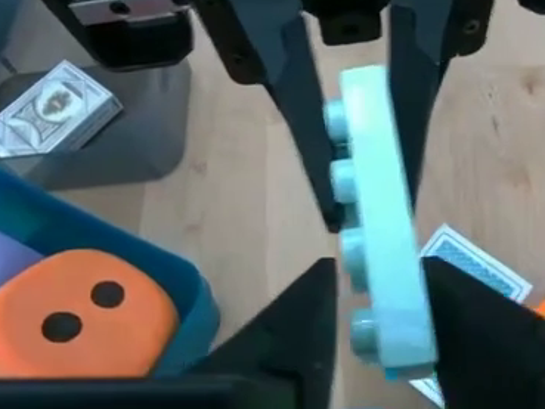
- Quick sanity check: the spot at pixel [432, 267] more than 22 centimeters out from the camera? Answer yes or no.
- No.
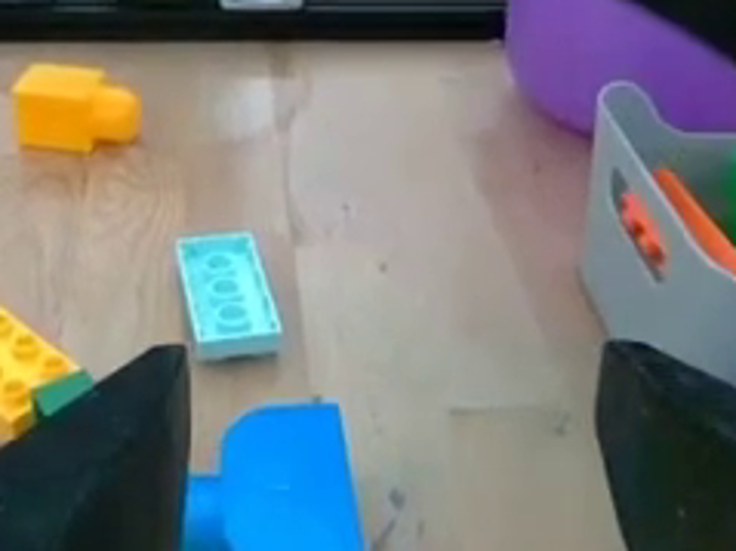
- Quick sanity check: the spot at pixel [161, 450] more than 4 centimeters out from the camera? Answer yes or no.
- Yes.
